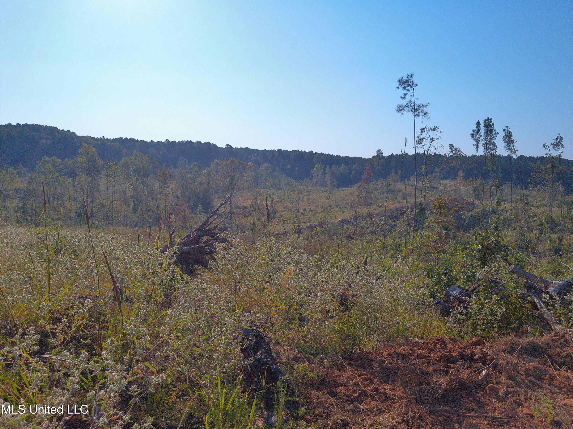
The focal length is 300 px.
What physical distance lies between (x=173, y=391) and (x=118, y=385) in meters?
0.90

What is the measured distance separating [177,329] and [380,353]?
1.82 m

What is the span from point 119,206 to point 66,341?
104ft

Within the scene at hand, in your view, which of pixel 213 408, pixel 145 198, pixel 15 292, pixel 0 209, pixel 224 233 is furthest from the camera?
pixel 145 198

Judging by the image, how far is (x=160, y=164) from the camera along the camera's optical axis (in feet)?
230

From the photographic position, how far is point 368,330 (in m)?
2.99

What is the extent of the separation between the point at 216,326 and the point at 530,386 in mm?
2413

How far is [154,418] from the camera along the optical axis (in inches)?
66.4

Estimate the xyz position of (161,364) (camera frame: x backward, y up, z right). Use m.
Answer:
(-1.96, -0.97, -0.81)

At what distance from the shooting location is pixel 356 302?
317 centimetres

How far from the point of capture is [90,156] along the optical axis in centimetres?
3491

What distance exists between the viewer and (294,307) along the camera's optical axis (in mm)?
2904

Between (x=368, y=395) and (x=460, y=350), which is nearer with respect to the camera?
(x=368, y=395)

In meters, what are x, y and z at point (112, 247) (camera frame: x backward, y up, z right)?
(-3.34, -0.37, -1.92)

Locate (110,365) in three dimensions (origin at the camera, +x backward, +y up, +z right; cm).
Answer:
(-141, -71, -82)

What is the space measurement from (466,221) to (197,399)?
3017 cm

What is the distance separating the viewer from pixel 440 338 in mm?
2928

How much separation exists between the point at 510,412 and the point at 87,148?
42.0 metres

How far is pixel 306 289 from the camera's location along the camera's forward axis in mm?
3217

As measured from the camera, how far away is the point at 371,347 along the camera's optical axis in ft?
9.69

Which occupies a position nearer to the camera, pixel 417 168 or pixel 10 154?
pixel 417 168

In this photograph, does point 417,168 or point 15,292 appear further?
point 417,168

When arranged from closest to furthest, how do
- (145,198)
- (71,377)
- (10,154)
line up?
(71,377), (145,198), (10,154)
